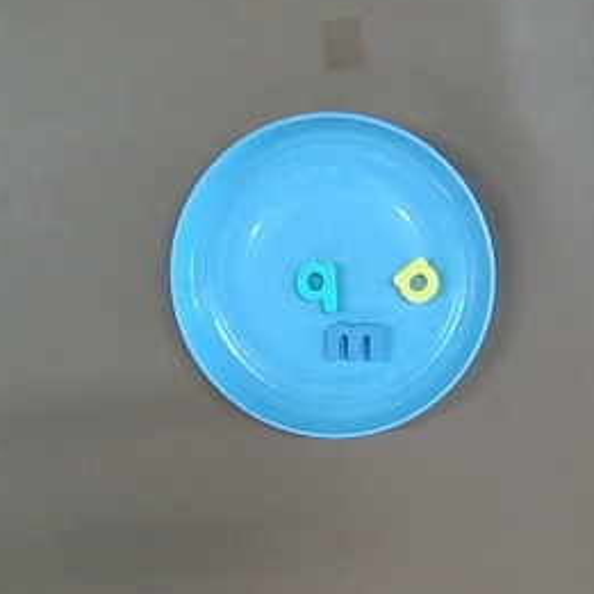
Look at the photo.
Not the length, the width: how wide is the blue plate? Roughly 19.8 cm.
